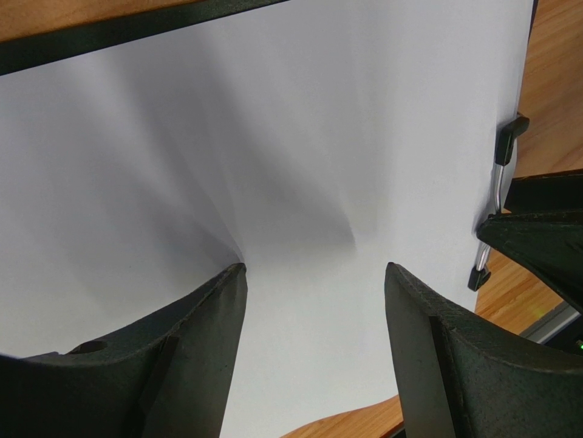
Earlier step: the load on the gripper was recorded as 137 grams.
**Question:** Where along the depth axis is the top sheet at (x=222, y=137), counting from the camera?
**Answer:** 12.5cm

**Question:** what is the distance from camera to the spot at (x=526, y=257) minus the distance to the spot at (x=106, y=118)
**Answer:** 6.1cm

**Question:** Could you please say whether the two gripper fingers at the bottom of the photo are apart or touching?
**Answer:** Apart

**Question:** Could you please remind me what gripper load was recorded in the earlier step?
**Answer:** The recorded gripper load was 137 grams.

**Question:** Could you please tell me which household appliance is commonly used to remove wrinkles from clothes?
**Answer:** An iron

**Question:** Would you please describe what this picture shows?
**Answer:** Two black gripper fingers are over a large white sheet on a brown surface, with a thin metal rod with black ends and other black pointed parts at the right.

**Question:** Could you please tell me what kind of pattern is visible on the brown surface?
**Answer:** Wood grain

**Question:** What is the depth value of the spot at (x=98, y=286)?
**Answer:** 13.1cm

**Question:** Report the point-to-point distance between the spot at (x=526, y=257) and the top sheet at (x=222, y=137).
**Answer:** 14.1cm

